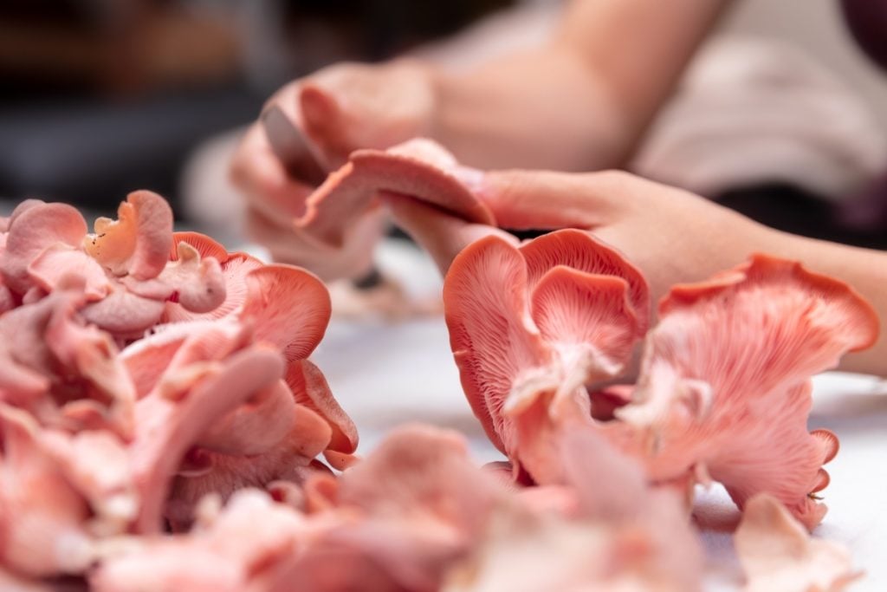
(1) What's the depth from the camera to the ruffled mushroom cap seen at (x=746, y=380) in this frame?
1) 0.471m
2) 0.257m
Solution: 1
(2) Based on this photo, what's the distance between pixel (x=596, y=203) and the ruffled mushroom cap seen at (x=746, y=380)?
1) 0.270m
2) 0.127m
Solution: 2
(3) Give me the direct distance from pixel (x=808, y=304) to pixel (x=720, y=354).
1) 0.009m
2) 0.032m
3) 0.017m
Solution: 2
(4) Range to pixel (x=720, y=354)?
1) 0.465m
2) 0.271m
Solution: 1
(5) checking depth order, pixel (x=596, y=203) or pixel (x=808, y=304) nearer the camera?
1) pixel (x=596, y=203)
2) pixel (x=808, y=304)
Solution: 2
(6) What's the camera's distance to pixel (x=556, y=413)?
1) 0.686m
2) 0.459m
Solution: 2
